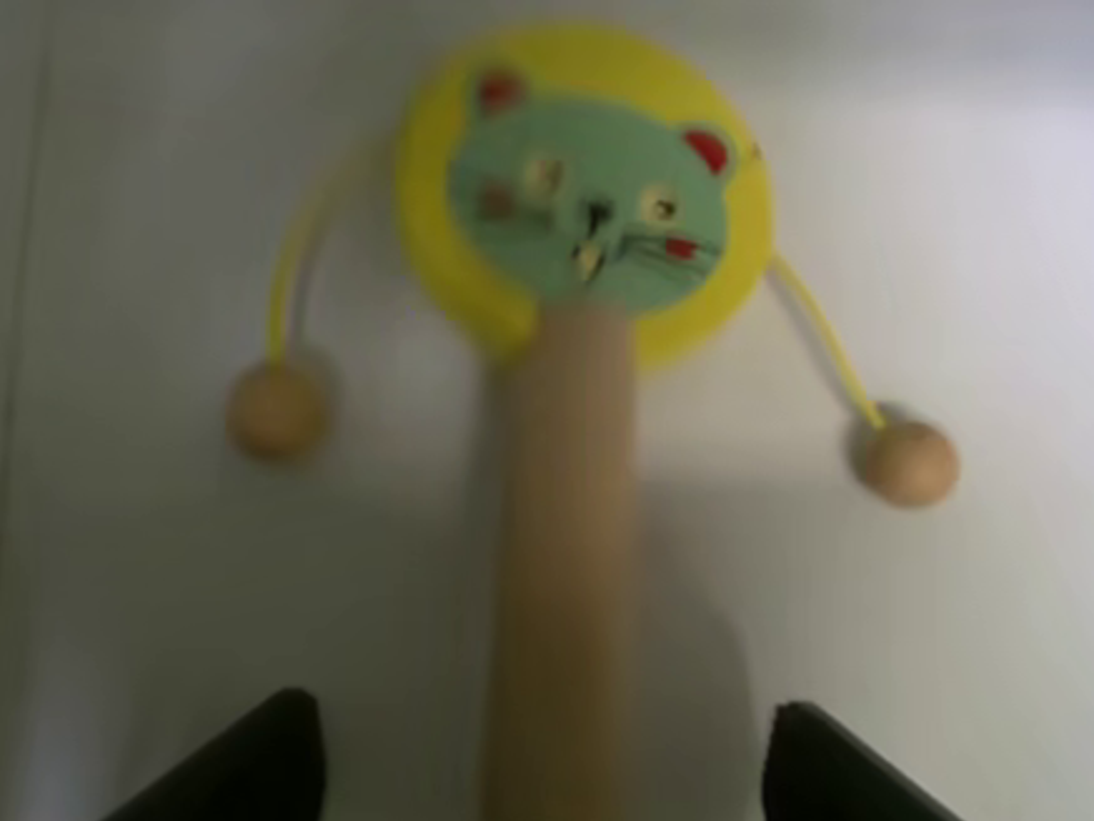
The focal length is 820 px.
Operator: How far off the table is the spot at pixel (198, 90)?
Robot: 0.000 m
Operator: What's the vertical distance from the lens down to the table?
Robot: 0.117 m
